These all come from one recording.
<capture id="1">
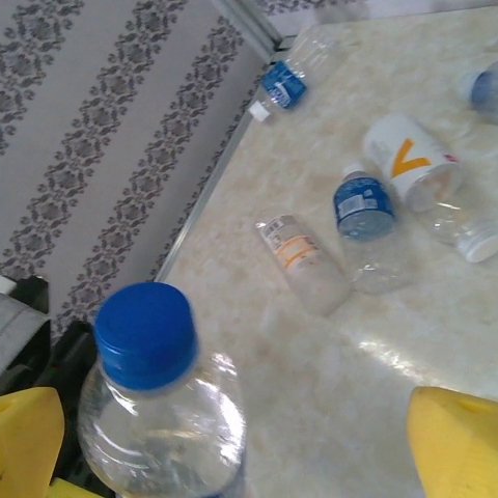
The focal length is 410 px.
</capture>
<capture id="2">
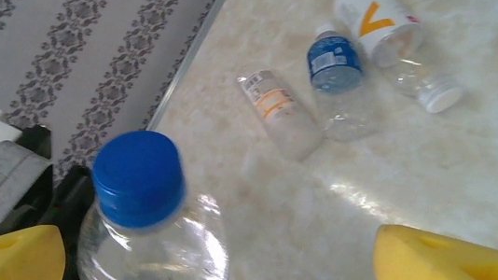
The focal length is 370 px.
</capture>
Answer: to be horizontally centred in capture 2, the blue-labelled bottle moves left.
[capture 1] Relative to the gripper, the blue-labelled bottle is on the right.
